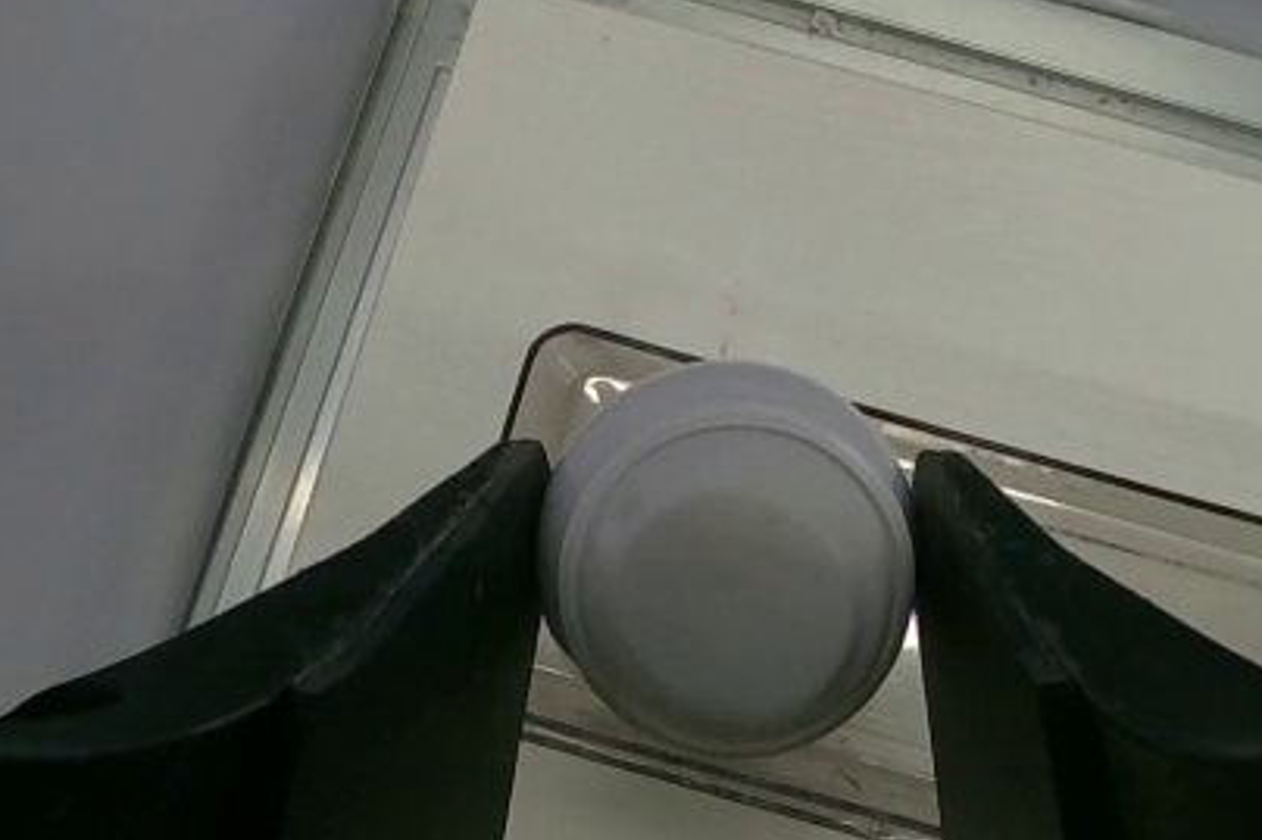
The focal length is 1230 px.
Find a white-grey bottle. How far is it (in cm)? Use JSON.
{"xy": [732, 560], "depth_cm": 11.0}
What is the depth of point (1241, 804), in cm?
4.5
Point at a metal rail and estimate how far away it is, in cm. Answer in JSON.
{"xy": [1104, 98], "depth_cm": 34.1}
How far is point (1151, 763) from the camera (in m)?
0.06
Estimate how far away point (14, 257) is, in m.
0.22
